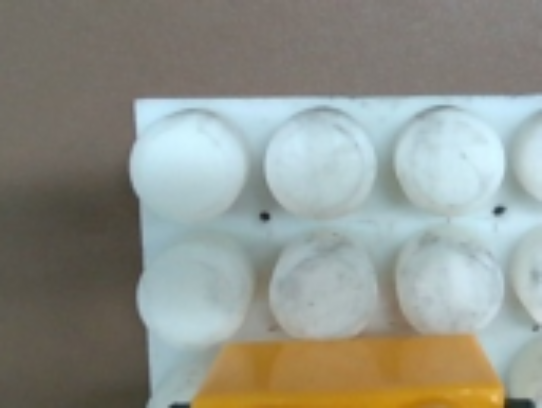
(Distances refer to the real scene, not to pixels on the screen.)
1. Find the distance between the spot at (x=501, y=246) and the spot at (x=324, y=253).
47 millimeters
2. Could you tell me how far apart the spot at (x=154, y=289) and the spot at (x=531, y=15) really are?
118 millimeters
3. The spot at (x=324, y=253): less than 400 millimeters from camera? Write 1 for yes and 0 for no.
1
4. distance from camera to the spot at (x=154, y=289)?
180 millimeters
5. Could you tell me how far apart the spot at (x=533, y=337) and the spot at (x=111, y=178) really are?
119 millimeters
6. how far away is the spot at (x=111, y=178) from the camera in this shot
200 millimeters
